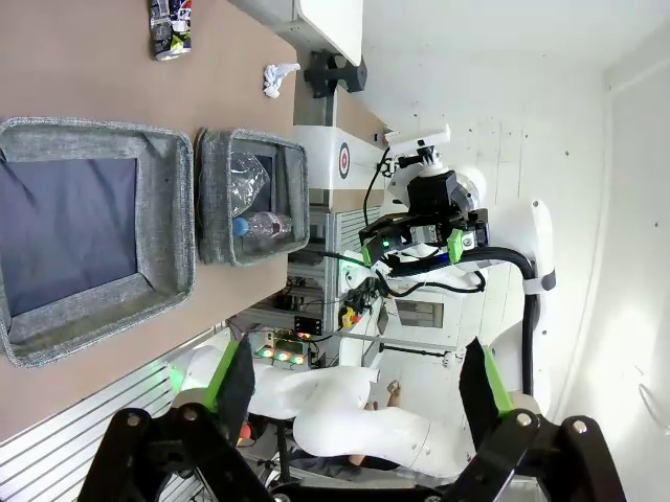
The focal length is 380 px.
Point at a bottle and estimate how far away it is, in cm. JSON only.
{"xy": [254, 225], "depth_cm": 69.7}
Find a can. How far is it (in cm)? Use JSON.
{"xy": [169, 44], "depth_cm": 41.7}
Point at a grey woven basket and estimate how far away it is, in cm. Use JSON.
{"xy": [38, 337], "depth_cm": 31.3}
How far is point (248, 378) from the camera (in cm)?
13.6
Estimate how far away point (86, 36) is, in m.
0.32
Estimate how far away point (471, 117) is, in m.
3.13
